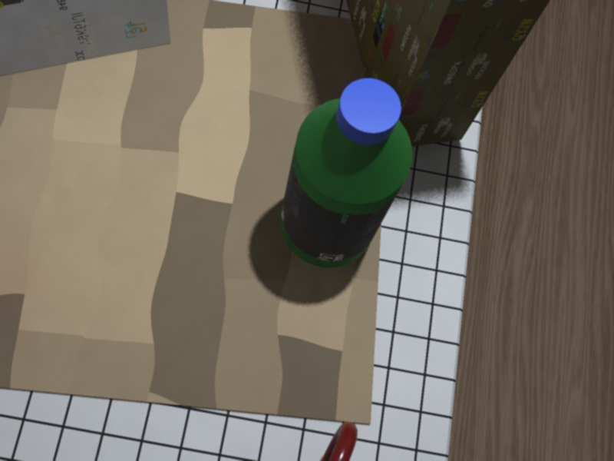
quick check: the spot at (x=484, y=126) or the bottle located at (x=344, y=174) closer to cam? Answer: The bottle located at (x=344, y=174).
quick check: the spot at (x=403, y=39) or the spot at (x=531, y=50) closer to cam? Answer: The spot at (x=403, y=39).
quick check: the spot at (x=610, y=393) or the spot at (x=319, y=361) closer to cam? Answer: The spot at (x=319, y=361).
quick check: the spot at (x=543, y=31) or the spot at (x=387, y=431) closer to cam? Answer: The spot at (x=387, y=431).
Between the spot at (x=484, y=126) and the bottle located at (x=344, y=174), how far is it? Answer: About 94.4 centimetres.
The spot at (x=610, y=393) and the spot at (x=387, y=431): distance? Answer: About 79.1 centimetres.
